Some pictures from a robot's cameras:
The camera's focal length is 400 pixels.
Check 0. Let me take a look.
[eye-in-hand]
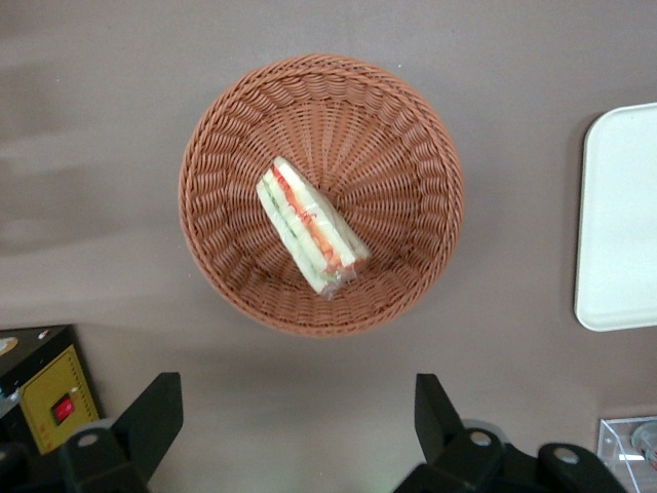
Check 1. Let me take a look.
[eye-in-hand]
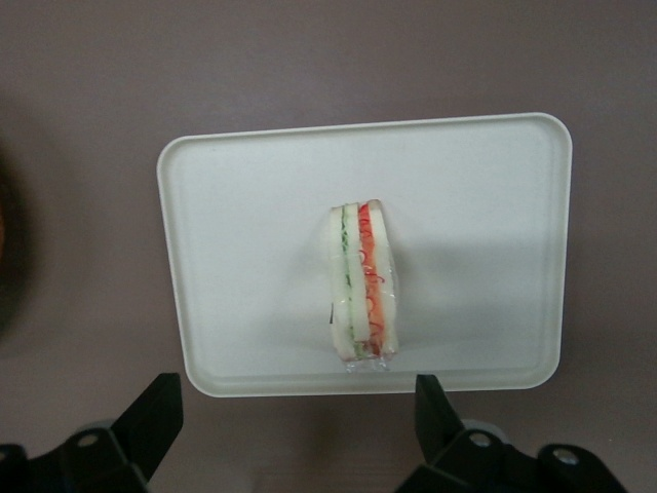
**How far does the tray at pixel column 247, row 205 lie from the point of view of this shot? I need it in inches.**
15.1 inches

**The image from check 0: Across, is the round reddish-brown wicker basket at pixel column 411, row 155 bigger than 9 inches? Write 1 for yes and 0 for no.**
1

